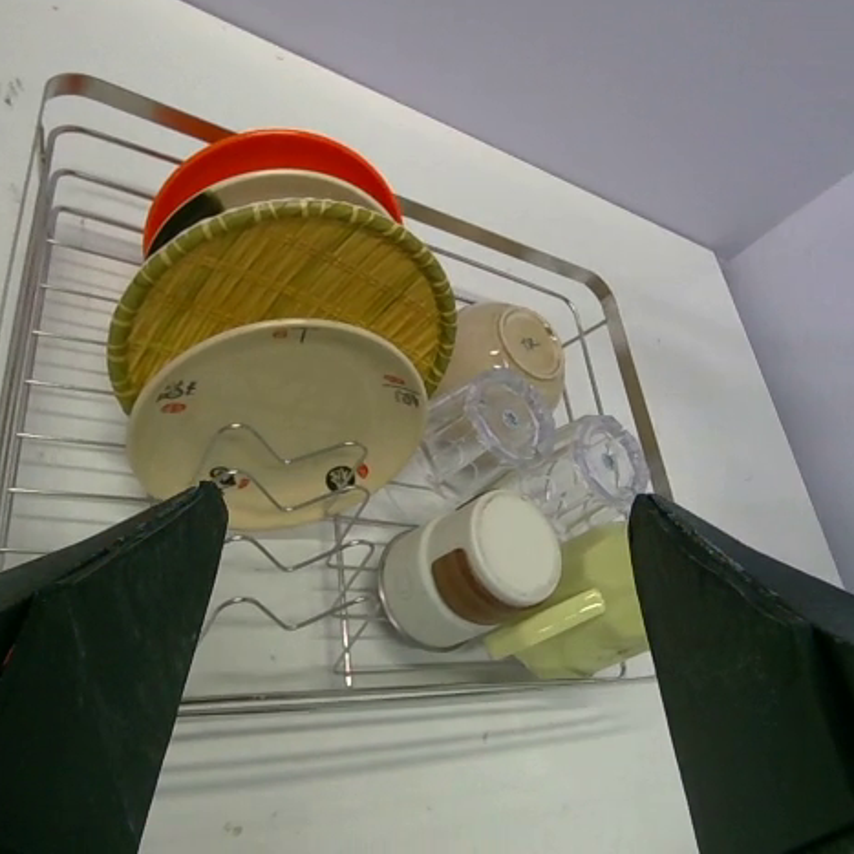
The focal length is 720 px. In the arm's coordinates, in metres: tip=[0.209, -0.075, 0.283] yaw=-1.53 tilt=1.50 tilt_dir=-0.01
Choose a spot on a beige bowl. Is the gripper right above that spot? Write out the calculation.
Beige bowl: at (498, 333)
Going straight down, the gripper lands at: (104, 720)
Gap right in the picture ≈ 0.170 m
Gap up in the picture ≈ 0.260 m
Picture right, in the arm's axes = (cos(yaw), sin(yaw)) = (cos(-1.53), sin(-1.53)) = (0.041, -0.999)
Picture up, in the arm's axes = (-sin(yaw), cos(yaw)) = (0.999, 0.041)
Move = gap right · picture right + gap up · picture up = 0.170 · (0.041, -0.999) + 0.260 · (0.999, 0.041) = (0.267, -0.159) m
Goal = tip + move = (0.209, -0.075) + (0.267, -0.159) = (0.476, -0.234) m
Length of the move = √(0.267² + (-0.159)²) = 0.311 m
Lined up (within 0.02 m)? 0.311 ≥ 0.02, so no
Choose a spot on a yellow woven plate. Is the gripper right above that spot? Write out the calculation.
Yellow woven plate: at (291, 258)
Going straight down, the gripper lands at: (104, 720)
Gap right in the picture ≈ 0.002 m
Gap up in the picture ≈ 0.186 m
Picture right, in the arm's axes = (cos(yaw), sin(yaw)) = (cos(-1.53), sin(-1.53)) = (0.041, -0.999)
Picture up, in the arm's axes = (-sin(yaw), cos(yaw)) = (0.999, 0.041)
Move = gap right · picture right + gap up · picture up = 0.002 · (0.041, -0.999) + 0.186 · (0.999, 0.041) = (0.186, 0.006) m
Goal = tip + move = (0.209, -0.075) + (0.186, 0.006) = (0.395, -0.069) m
Length of the move = √(0.186² + 0.006²) = 0.186 m
Lined up (within 0.02 m)? 0.186 ≥ 0.02, so no
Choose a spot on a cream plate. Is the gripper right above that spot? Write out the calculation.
Cream plate: at (322, 392)
Going straight down, the gripper lands at: (104, 720)
Gap right in the picture ≈ 0.042 m
Gap up in the picture ≈ 0.145 m
Picture right, in the arm's axes = (cos(yaw), sin(yaw)) = (cos(-1.53), sin(-1.53)) = (0.041, -0.999)
Picture up, in the arm's axes = (-sin(yaw), cos(yaw)) = (0.999, 0.041)
Move = gap right · picture right + gap up · picture up = 0.042 · (0.041, -0.999) + 0.145 · (0.999, 0.041) = (0.147, -0.036) m
Goal = tip + move = (0.209, -0.075) + (0.147, -0.036) = (0.356, -0.111) m
Length of the move = √(0.147² + (-0.036)²) = 0.151 m
Lined up (within 0.02 m)? 0.151 ≥ 0.02, so no
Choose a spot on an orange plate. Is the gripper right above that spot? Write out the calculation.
Orange plate: at (266, 149)
Going straight down, the gripper lands at: (104, 720)
Gap right in the picture ≈ -0.023 m (measured in the arm's xy plane; from this camera angle, the point appears right of the landing spot)
Gap up in the picture ≈ 0.255 m
Picture right, in the arm's axes = (cos(yaw), sin(yaw)) = (cos(-1.53), sin(-1.53)) = (0.041, -0.999)
Picture up, in the arm's axes = (-sin(yaw), cos(yaw)) = (0.999, 0.041)
Move = gap right · picture right + gap up · picture up = -0.023 · (0.041, -0.999) + 0.255 · (0.999, 0.041) = (0.254, 0.033) m
Goal = tip + move = (0.209, -0.075) + (0.254, 0.033) = (0.463, -0.042) m
Length of the move = √(0.254² + 0.033²) = 0.256 m
Lined up (within 0.02 m)? 0.256 ≥ 0.02, so no
